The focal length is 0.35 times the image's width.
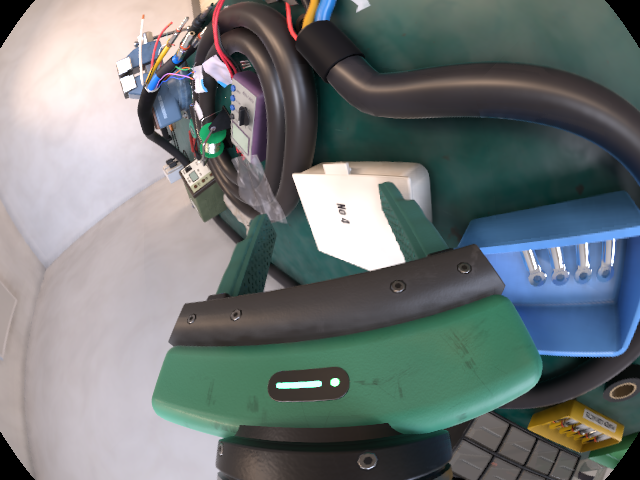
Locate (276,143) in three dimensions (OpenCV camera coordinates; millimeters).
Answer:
(-54, -120, 258)

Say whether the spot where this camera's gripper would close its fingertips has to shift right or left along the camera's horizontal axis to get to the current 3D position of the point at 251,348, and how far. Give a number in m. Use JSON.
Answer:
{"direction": "left", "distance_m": 0.022}

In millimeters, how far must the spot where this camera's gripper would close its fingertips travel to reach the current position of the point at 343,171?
58

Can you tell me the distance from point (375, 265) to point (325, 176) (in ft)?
0.343

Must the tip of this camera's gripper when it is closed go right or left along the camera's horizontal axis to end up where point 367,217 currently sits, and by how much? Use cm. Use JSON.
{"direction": "right", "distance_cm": 4.0}

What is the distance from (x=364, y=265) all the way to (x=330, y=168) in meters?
0.112

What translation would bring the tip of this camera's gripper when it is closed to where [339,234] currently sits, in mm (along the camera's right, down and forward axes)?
(19, 14, 97)

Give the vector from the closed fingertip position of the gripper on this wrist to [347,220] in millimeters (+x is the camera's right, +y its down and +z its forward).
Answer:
(25, 1, 73)

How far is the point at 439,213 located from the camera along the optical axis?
189 mm

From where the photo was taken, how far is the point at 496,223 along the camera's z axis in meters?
0.132

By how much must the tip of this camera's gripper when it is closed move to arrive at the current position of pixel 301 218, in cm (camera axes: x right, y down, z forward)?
(-3.5, -1.8, 24.0)

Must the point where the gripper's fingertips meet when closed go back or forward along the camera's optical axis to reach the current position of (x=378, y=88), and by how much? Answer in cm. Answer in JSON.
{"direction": "back", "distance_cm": 2.4}

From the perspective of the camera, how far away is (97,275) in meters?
0.922

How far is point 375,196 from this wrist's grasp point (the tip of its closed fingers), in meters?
0.053

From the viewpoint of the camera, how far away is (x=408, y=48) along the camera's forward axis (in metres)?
0.117

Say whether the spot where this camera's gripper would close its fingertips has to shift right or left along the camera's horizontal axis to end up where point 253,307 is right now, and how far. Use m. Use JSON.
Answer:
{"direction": "left", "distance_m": 0.024}

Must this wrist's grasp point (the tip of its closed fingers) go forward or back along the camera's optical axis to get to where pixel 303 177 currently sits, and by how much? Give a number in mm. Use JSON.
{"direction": "forward", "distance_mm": 86}

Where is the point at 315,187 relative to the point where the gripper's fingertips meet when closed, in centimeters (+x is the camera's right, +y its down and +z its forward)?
(-0.8, -3.5, 8.1)

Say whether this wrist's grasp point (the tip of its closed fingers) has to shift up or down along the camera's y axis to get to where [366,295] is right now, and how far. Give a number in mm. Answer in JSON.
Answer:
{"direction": "down", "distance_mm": 35}

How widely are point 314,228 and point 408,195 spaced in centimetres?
14.8
